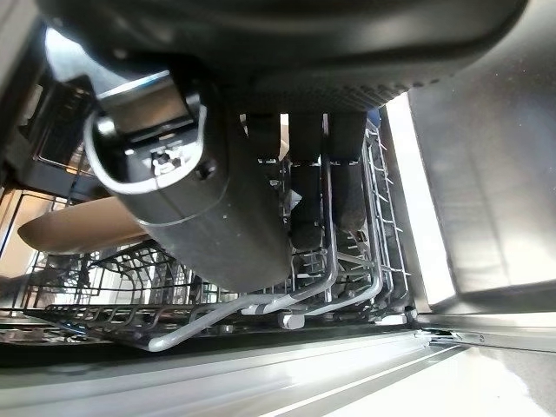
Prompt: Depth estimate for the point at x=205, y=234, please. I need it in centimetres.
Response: 6.4 centimetres

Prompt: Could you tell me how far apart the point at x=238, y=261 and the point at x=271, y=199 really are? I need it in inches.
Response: 0.9 inches

